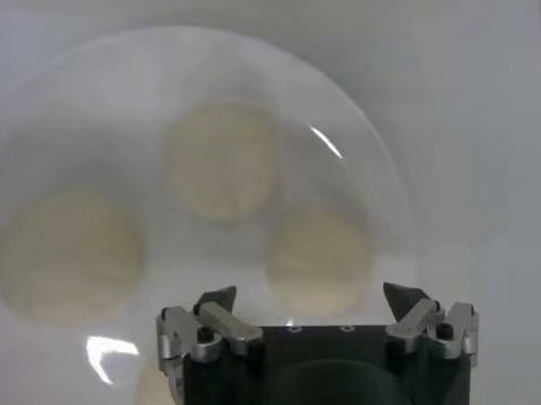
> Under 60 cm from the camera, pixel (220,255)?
yes
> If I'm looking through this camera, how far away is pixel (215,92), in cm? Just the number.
25.6
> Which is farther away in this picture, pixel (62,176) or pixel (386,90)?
pixel (386,90)
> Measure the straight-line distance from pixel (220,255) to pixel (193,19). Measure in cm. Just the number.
17.3
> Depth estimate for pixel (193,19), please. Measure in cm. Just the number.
27.0
